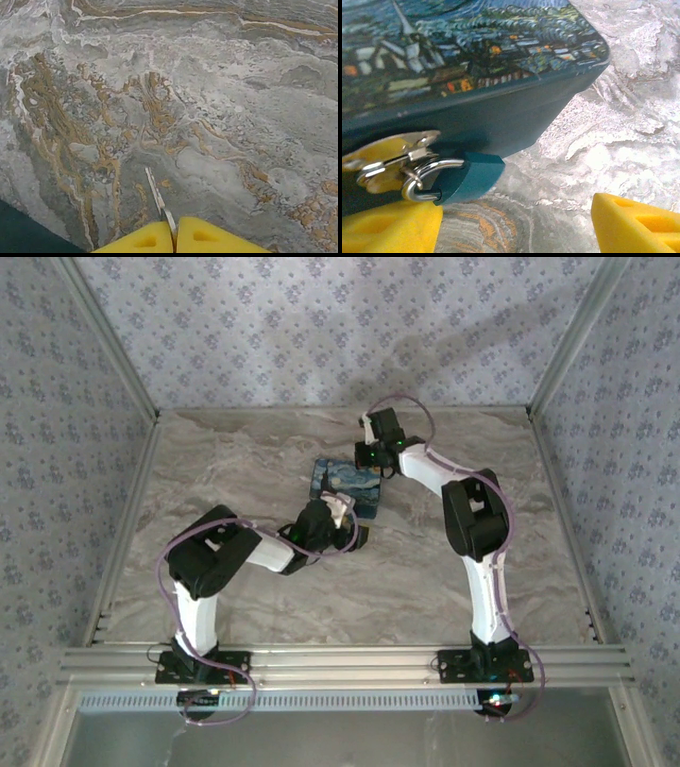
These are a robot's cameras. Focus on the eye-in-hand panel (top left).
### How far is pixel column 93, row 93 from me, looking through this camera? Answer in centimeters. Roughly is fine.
18 cm.

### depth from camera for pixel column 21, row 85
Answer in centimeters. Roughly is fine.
19 cm.

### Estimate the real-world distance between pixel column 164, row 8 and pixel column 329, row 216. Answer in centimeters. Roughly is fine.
12 cm.

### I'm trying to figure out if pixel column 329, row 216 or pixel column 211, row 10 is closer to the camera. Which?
Pixel column 329, row 216.

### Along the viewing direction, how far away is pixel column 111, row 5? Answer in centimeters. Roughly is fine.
19 cm.

